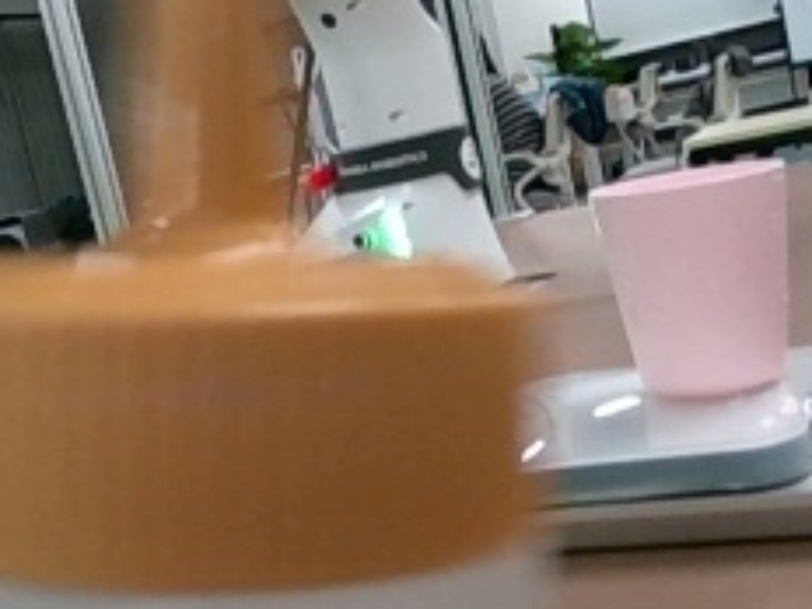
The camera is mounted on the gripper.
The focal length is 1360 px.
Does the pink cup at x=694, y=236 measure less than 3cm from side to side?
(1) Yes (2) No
2
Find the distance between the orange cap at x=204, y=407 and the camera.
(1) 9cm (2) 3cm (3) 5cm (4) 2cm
1
